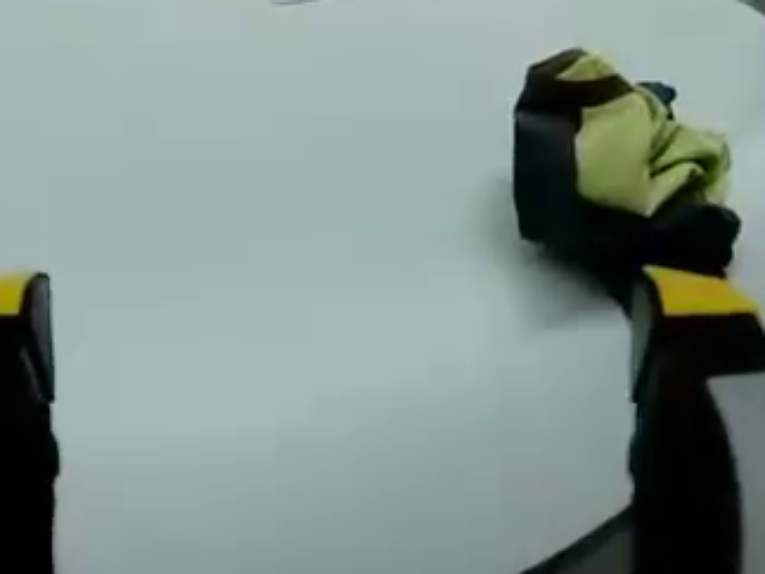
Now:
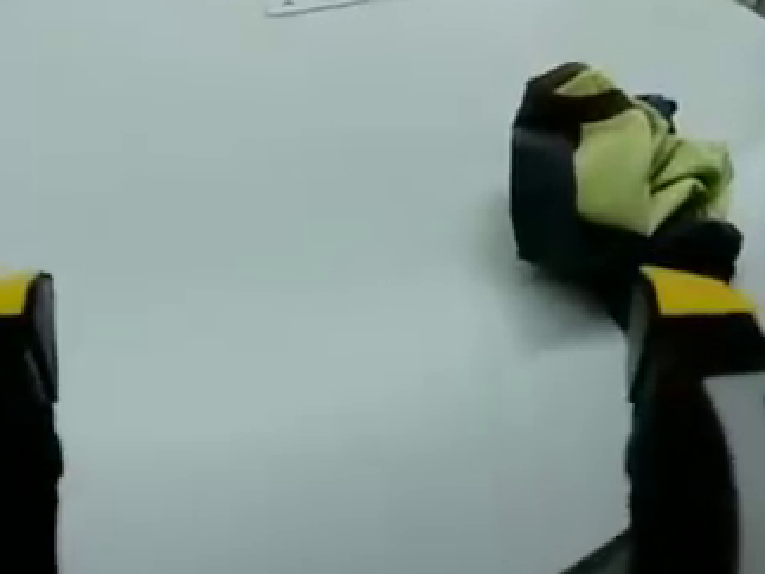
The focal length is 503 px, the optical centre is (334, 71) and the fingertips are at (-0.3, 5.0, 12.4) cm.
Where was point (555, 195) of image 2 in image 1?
[557, 176]
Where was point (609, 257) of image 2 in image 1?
[611, 237]
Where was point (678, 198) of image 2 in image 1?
[677, 181]
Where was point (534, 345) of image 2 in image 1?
[537, 324]
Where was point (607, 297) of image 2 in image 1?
[609, 280]
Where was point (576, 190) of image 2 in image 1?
[578, 172]
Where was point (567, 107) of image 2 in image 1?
[568, 92]
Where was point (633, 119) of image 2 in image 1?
[632, 103]
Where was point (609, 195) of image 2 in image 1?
[610, 177]
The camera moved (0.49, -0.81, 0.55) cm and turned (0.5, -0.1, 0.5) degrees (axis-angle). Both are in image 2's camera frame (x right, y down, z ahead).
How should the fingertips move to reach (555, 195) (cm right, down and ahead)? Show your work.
Same point in image 1: (557, 176)
Lens distortion: too large to triangulate
Depth ≈ 26.2 cm
Right of the camera ≈ 12.7 cm
Down from the camera ≈ 7.1 cm
Offset = (right, down, depth) - fingertips = (12.7, 7.1, 26.2) - (-0.3, 5.0, 12.4) = (13.0, 2.1, 13.8) cm
Between the fingers? no
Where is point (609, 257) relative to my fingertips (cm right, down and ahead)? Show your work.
Same point in image 1: (611, 237)
Lens distortion: too large to triangulate
Depth ≈ 23.6 cm
Right of the camera ≈ 15.3 cm
Down from the camera ≈ 10.3 cm
Offset = (right, down, depth) - fingertips = (15.3, 10.3, 23.6) - (-0.3, 5.0, 12.4) = (15.6, 5.3, 11.2) cm
Between the fingers? no
